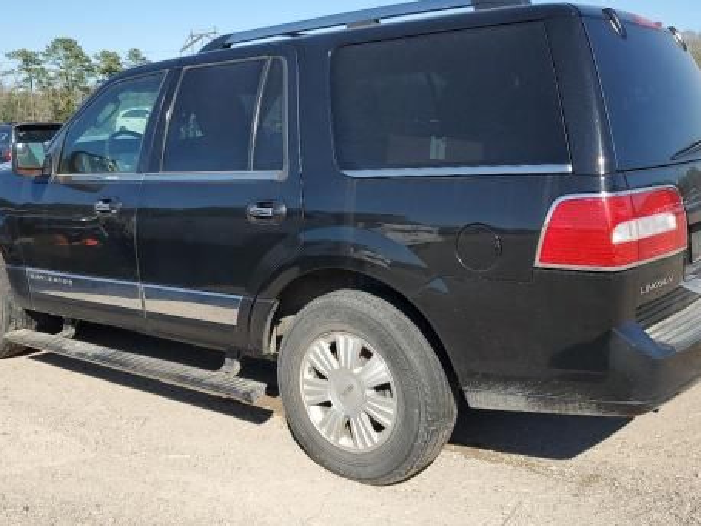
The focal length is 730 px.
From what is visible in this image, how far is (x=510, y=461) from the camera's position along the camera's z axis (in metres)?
3.58

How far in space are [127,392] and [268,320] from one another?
150 centimetres

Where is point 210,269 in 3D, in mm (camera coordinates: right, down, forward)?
(-725, 31, 3734)

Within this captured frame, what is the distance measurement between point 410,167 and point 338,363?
97cm

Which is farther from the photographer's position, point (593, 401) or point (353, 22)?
point (353, 22)

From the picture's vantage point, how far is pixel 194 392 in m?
4.56

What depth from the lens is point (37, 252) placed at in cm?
466

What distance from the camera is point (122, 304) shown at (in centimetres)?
424

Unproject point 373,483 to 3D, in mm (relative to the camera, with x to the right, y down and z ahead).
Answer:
(104, 1003, 3338)

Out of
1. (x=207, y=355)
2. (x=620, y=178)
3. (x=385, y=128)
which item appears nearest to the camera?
(x=620, y=178)

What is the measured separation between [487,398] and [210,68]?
226 centimetres

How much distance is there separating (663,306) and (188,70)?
8.83 feet

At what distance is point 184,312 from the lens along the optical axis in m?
3.93

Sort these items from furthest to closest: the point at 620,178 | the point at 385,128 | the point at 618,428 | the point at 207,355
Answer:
the point at 207,355, the point at 618,428, the point at 385,128, the point at 620,178

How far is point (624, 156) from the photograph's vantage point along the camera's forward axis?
8.95 ft

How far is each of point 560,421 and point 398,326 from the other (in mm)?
1437

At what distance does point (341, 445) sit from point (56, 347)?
2151 millimetres

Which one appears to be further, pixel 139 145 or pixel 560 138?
pixel 139 145

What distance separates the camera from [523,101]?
2811 millimetres

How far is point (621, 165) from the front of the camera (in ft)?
8.86

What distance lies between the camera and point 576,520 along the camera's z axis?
9.97ft

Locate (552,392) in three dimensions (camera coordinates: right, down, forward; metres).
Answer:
(0.79, 0.50, 2.87)

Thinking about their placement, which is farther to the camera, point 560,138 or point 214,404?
point 214,404
